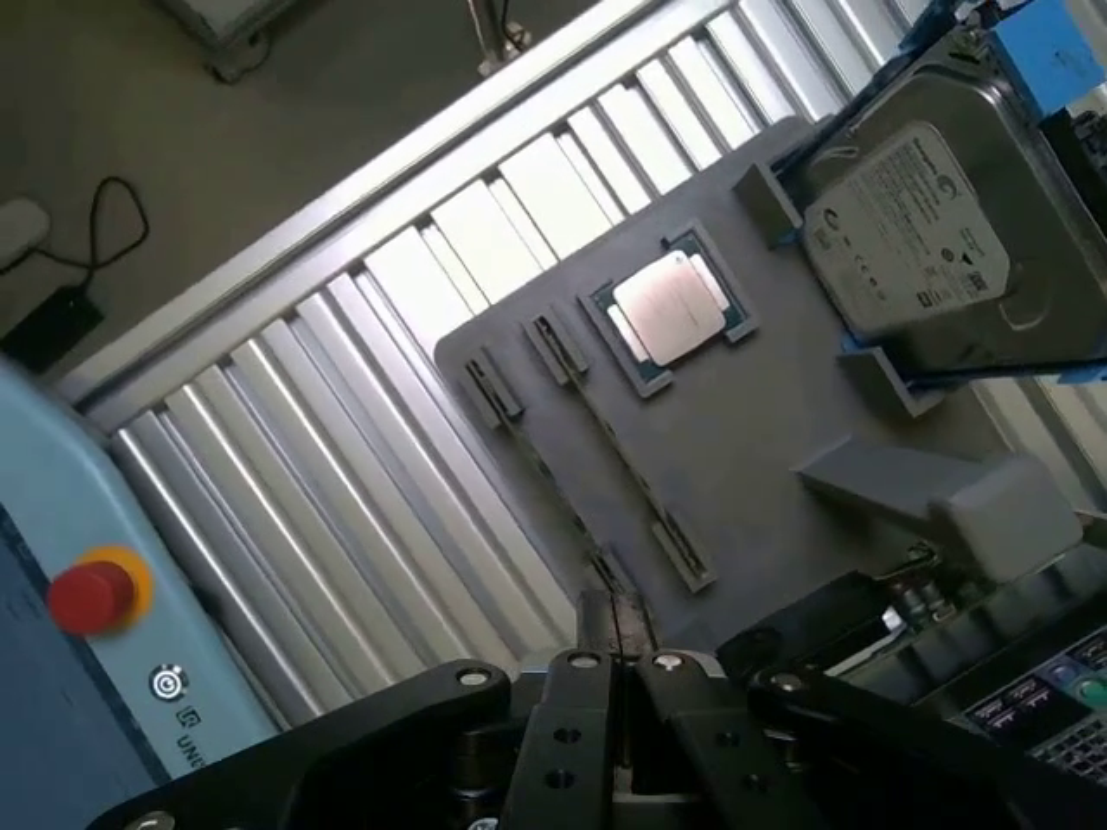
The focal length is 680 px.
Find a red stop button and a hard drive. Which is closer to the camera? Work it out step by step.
Red stop button: at (90, 593), depth ≈ 27.9 cm
Hard drive: at (917, 225), depth ≈ 22.5 cm
Comparison: 22.5 < 27.9
Closer: hard drive
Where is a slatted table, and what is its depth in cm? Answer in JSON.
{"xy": [346, 450], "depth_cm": 33.8}
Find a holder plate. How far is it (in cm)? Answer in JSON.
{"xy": [761, 433], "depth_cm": 32.1}
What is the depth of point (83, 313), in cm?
124.7
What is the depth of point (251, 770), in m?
0.080
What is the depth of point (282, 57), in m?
1.204
